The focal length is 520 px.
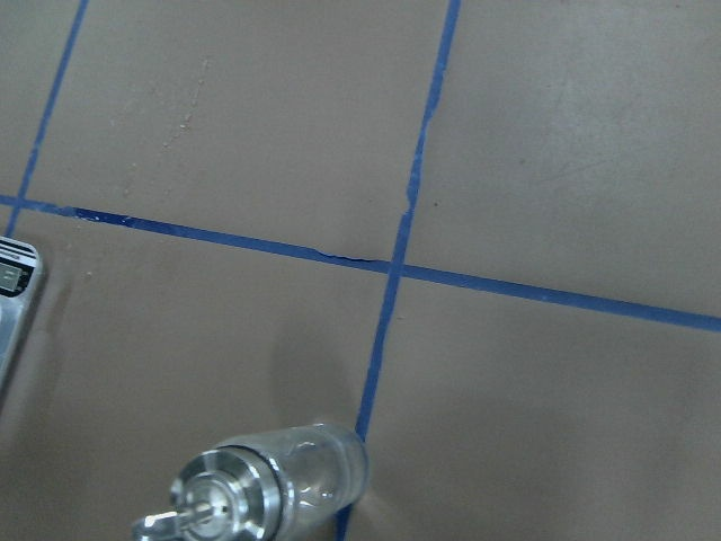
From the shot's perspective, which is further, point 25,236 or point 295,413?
point 25,236

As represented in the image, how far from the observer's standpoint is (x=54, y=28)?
1.850 feet

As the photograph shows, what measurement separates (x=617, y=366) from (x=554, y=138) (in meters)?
0.178

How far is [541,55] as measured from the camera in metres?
0.425

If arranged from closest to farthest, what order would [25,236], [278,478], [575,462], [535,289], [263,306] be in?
1. [278,478]
2. [575,462]
3. [535,289]
4. [263,306]
5. [25,236]

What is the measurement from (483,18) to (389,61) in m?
0.087

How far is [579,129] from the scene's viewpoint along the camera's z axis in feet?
1.326

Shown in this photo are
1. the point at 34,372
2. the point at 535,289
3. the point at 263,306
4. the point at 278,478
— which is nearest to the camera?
the point at 278,478

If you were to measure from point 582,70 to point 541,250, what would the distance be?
15.2cm

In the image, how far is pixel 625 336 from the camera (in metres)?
0.365

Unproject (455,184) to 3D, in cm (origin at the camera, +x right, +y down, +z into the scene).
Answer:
(7.5, -6.8, 41.8)

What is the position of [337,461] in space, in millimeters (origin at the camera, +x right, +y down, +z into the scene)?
(-16, 127, 344)

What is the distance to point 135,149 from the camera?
502 millimetres

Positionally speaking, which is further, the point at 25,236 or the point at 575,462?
the point at 25,236

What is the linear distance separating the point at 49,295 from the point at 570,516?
0.477 m

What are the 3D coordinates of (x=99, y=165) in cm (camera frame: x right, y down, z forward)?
(-25.6, -10.1, 50.8)

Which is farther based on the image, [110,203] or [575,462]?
[110,203]

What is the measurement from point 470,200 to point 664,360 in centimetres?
17.8

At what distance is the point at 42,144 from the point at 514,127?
1.522 ft

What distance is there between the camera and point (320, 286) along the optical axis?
16.81 inches

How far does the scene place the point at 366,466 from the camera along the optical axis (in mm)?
386

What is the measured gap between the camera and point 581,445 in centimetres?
35.7

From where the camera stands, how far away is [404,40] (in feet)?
1.502
